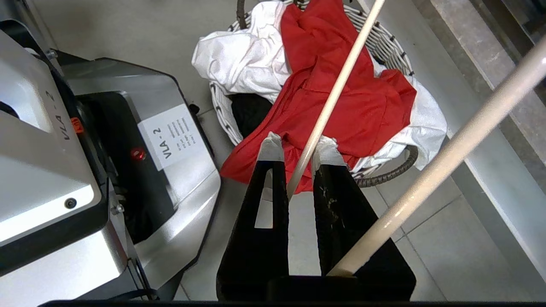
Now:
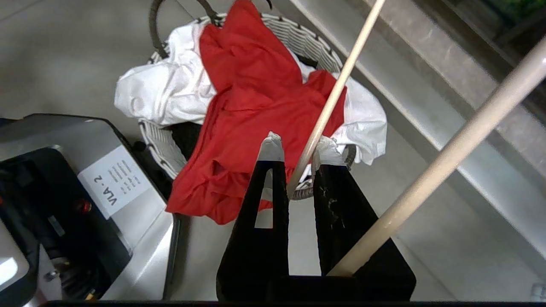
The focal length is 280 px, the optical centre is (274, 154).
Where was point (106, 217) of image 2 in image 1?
[158, 169]
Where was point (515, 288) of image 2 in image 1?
out of view
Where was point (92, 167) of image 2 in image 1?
[153, 119]
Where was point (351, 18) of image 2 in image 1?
[417, 27]
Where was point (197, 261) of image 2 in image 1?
[221, 230]
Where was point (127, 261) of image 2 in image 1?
[171, 214]
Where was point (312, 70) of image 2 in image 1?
[384, 68]
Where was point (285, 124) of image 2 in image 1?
[358, 113]
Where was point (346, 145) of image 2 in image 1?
[407, 145]
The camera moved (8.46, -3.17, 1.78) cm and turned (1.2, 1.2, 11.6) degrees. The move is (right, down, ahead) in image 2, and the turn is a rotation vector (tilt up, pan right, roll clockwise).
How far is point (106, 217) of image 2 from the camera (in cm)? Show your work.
Same point in image 1: (158, 169)
Lens distortion: small
Without the rotation = (158, 169) rotated by (-1.2, -1.2, -11.6) degrees = (157, 199)
Shift in x = 157 - 106 = 51 px
Pixels from centre = 157 - 274 = -117 px
Depth = (focal length × move right - pixels from centre × move ahead) / shift = (280 × 8.46 - (-117) × 1.78) / 51 = (2368.8 - (-208.26)) / 51 = 2577.06 / 51 = 50.5 cm
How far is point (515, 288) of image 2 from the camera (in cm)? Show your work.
Same point in image 1: out of view, so can't triangulate
Depth ≈ 76.0 cm
